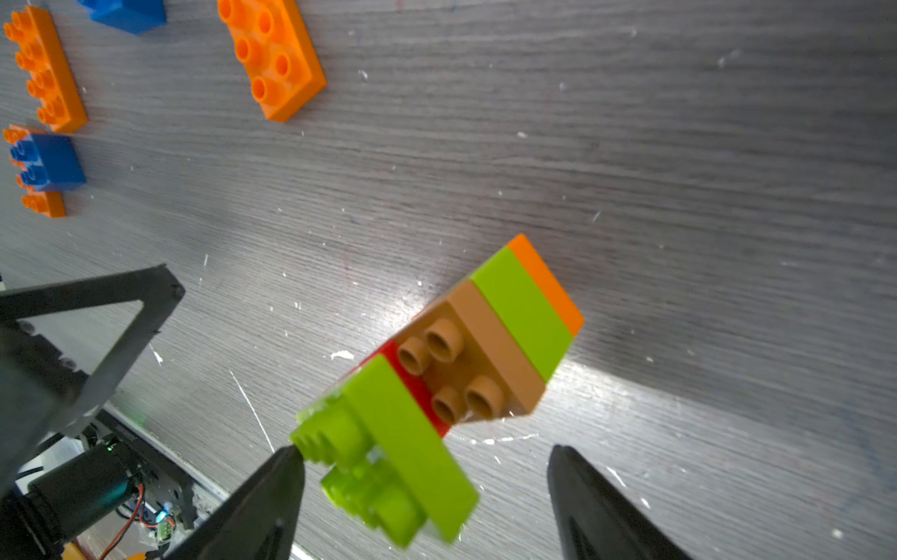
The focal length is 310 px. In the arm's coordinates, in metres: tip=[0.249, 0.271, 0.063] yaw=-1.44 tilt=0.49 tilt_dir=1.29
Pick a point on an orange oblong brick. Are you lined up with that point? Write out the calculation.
Orange oblong brick: pixel (272, 43)
Where the gripper would land: (437, 460)
Error right in the picture ≈ -0.093 m
Error up in the picture ≈ 0.127 m
Picture right, in the arm's axes = (cos(yaw), sin(yaw)) = (cos(-1.44), sin(-1.44)) = (0.130, -0.991)
Picture up, in the arm's axes = (-sin(yaw), cos(yaw)) = (0.991, 0.130)
Move = error right × picture right + error up × picture up = -0.093 × (0.130, -0.991) + 0.127 × (0.991, 0.130) = (0.114, 0.109) m
New position = tip + move = (0.249, 0.271) + (0.114, 0.109) = (0.363, 0.380) m
Length of the move = √(0.114² + 0.109²) = 0.158 m
Lined up (within 0.02 m)? 0.158 ≥ 0.02, so no
